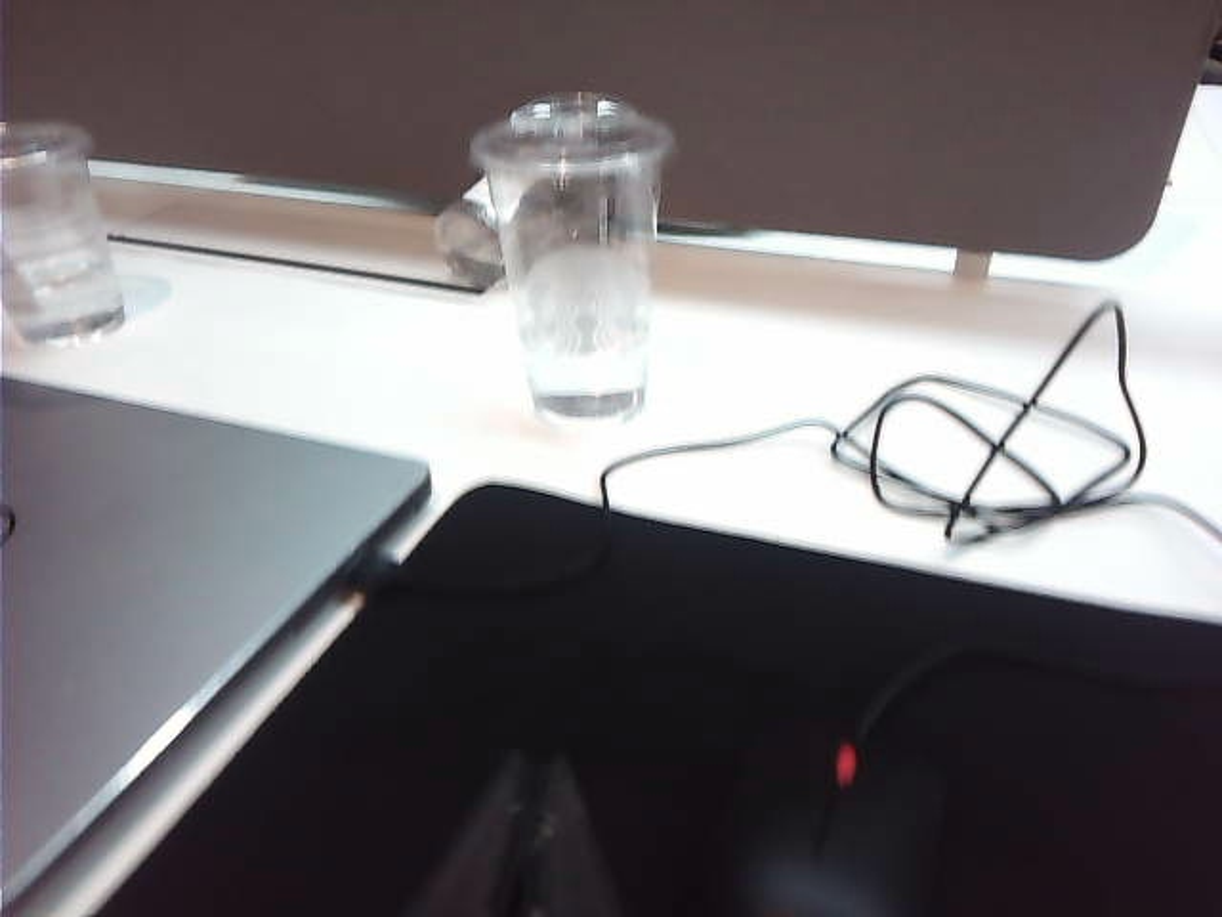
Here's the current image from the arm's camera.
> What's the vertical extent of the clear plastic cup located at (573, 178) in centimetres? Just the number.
15
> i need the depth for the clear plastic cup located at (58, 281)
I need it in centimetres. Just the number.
55
